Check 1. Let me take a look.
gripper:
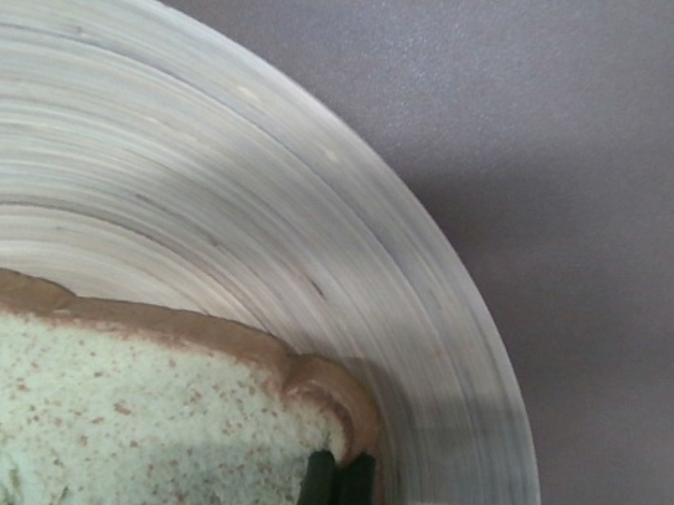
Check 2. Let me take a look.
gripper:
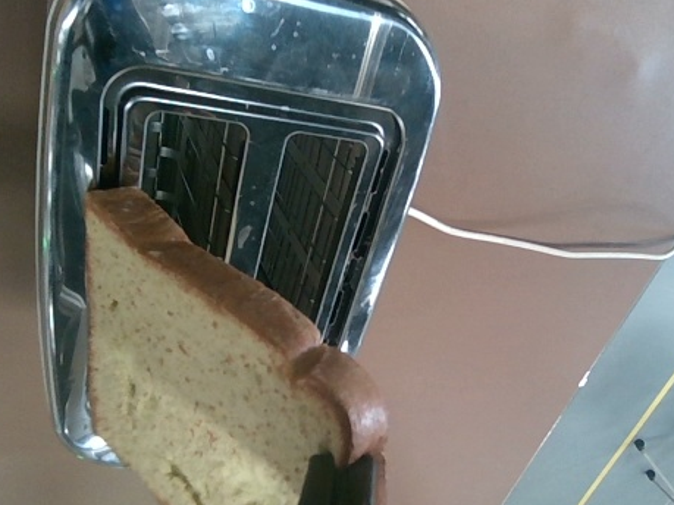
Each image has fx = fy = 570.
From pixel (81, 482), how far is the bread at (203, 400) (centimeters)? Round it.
About 43 cm
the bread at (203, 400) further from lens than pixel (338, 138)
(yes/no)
No
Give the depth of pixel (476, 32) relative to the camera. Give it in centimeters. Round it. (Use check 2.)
About 44 cm
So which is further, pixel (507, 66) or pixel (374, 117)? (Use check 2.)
Pixel (507, 66)
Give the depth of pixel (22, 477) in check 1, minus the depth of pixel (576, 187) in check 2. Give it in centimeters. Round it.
-41 cm
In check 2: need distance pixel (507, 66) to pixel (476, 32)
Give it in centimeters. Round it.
About 4 cm
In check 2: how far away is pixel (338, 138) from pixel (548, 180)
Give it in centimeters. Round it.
About 37 cm
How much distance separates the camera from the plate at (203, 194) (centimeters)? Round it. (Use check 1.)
About 15 cm
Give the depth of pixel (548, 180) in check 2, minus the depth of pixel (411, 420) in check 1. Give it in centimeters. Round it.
39 cm
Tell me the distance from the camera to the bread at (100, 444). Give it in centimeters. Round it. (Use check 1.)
About 15 cm
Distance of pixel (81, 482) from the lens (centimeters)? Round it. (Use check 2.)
About 54 cm
